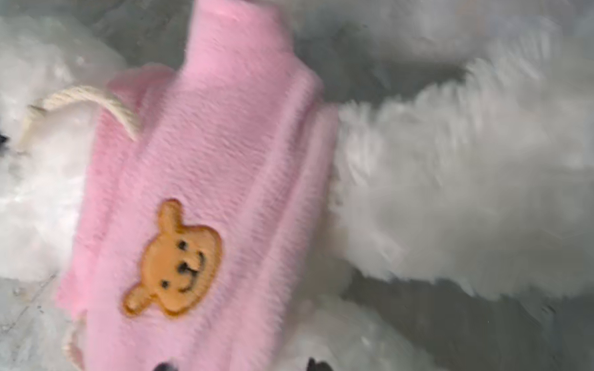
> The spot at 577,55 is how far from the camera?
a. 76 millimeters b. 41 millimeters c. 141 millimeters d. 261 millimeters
c.
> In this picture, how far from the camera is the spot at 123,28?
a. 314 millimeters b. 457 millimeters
a.
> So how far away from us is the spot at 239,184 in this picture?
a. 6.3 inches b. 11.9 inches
a.
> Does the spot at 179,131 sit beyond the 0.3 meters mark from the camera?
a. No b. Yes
a.
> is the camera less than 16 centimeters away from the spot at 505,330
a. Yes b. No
b.
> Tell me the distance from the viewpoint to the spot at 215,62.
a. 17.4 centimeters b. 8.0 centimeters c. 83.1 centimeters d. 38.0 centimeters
a.
